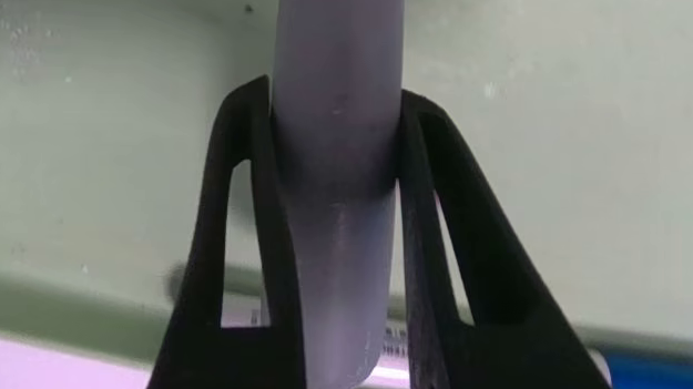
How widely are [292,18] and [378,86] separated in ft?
0.067

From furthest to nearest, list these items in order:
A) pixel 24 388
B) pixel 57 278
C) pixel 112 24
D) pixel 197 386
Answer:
pixel 24 388
pixel 57 278
pixel 112 24
pixel 197 386

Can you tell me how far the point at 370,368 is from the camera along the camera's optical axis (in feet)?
0.551

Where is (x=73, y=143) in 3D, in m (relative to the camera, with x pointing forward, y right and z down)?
(0.144, -0.057, -0.011)

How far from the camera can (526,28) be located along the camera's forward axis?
146mm

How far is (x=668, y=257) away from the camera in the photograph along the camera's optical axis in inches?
7.36

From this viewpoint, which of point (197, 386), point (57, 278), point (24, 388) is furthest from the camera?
point (24, 388)

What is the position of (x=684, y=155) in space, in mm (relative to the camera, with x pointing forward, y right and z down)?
(170, 76, -9)

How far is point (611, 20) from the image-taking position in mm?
148

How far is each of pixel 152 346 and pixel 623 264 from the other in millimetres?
117

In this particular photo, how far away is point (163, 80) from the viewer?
0.457ft

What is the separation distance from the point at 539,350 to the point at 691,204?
0.099 metres

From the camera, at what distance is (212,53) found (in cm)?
13.8

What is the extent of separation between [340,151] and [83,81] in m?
0.053

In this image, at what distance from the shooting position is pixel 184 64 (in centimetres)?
13.8

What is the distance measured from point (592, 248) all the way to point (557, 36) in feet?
0.193

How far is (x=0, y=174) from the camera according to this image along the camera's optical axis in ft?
0.477

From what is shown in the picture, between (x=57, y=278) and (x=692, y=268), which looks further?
(x=692, y=268)

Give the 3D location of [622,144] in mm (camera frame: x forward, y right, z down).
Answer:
(166, 61, -12)

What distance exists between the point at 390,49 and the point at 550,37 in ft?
0.124

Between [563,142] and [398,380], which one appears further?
[398,380]

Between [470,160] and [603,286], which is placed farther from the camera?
[603,286]

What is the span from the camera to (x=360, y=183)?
0.140m
